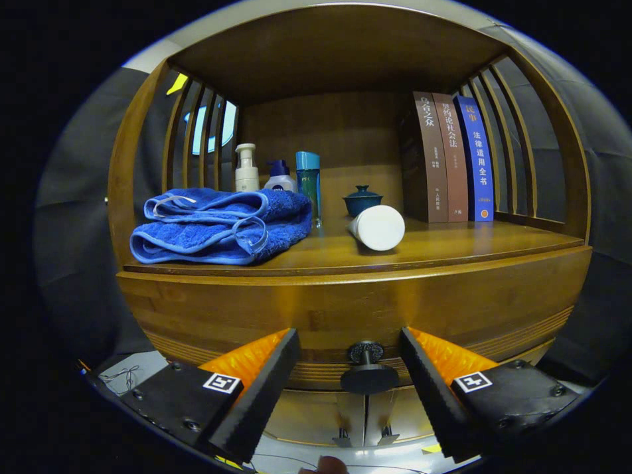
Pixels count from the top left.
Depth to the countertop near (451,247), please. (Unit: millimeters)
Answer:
158 millimeters
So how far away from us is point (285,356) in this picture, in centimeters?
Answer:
10.7 centimeters
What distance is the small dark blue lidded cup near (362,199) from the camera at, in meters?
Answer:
0.355 meters
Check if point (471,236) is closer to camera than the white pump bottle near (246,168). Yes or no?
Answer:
Yes
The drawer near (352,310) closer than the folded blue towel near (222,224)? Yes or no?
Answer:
Yes
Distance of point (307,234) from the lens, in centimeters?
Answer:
27.3 centimeters
